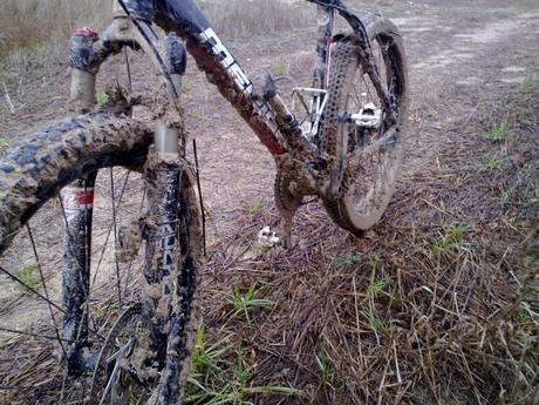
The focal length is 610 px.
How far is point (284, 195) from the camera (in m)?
1.589
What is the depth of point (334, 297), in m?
1.588
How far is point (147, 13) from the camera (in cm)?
108.1
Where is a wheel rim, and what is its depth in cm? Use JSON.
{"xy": [357, 141], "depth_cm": 181.2}
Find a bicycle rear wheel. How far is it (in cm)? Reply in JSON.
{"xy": [357, 141], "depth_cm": 181.2}
